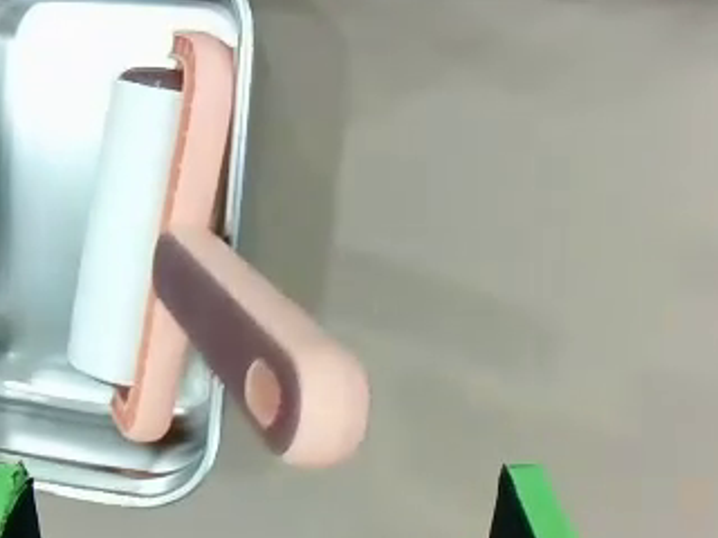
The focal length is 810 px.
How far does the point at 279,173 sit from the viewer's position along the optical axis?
0.292 m

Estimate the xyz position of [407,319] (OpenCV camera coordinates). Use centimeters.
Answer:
(1.8, 1.9, 30.2)

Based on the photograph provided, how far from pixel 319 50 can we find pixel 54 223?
0.393 ft

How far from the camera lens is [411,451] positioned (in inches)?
12.29

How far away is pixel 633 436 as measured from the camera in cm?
30.8

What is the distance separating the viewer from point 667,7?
276mm

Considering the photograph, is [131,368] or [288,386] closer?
[288,386]

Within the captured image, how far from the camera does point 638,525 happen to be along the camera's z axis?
0.316 metres

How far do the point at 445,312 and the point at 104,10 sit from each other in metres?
0.169

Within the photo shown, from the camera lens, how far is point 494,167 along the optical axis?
29.0 centimetres

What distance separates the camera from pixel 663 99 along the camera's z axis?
0.926ft

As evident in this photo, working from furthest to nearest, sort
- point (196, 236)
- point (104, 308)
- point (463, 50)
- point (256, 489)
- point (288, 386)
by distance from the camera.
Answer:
1. point (256, 489)
2. point (463, 50)
3. point (104, 308)
4. point (196, 236)
5. point (288, 386)

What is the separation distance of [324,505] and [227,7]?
0.195 meters

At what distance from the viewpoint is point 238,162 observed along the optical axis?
0.236m

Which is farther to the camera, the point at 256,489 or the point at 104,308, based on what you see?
the point at 256,489

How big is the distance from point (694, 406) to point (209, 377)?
0.622 ft

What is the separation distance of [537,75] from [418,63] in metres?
0.043

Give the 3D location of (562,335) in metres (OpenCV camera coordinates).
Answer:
(0.077, 0.025, 0.301)

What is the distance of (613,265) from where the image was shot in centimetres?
29.5

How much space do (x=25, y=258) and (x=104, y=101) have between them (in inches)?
2.75

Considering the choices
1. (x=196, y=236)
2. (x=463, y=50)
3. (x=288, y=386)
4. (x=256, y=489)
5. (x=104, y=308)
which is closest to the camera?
(x=288, y=386)

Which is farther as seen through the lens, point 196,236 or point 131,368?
point 131,368

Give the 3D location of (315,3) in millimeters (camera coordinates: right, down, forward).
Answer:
(-15, -95, 280)
